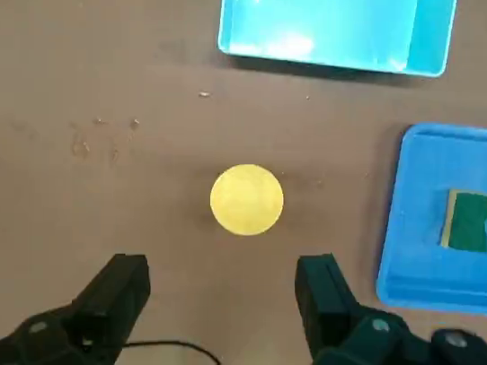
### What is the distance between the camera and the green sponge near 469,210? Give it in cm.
Approximately 61.8 cm.

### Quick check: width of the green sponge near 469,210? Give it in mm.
I'd put it at 67 mm.

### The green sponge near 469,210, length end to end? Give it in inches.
Estimated 4.2 in.

